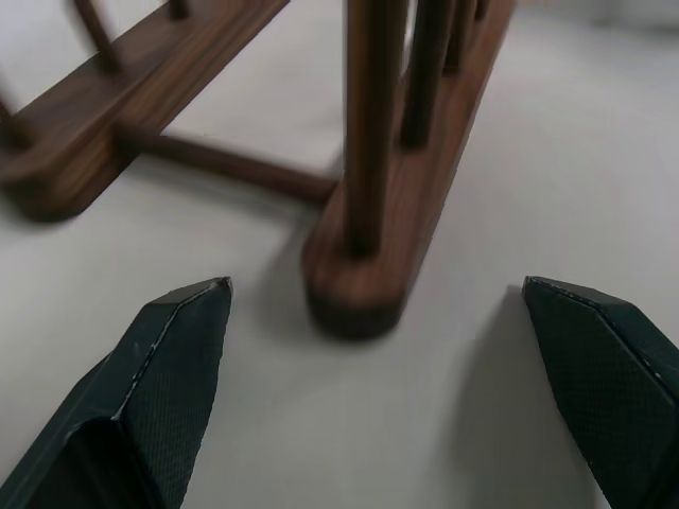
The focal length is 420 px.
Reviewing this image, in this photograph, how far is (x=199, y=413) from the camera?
80 mm

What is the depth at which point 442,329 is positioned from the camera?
0.329 ft

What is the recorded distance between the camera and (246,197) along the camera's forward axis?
0.123m

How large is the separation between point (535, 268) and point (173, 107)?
0.131 metres

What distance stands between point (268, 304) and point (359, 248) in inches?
1.08

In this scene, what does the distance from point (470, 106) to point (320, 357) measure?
3.46 inches

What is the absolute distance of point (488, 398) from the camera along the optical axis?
0.091 metres

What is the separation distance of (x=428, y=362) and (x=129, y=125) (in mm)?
111

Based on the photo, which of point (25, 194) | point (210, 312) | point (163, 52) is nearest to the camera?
point (210, 312)

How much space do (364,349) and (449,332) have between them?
21 mm

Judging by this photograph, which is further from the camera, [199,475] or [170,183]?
[170,183]

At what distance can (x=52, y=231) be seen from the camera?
12.0 centimetres

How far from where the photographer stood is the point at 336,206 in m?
0.103

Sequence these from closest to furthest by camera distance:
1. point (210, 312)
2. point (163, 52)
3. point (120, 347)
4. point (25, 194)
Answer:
point (120, 347)
point (210, 312)
point (25, 194)
point (163, 52)

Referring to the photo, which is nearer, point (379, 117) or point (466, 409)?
point (379, 117)

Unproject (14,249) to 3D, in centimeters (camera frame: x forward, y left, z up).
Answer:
(11.6, 9.2, 0.2)

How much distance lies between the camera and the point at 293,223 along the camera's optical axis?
0.117 meters

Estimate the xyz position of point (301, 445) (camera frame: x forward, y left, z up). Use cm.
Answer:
(8.5, 0.8, -3.9)

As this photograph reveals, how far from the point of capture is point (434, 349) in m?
0.097

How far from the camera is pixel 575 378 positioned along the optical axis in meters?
0.078

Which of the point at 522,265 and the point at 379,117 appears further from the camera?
the point at 522,265

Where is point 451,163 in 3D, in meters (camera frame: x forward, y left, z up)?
(0.113, -0.030, 0.025)

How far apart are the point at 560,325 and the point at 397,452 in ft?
0.136
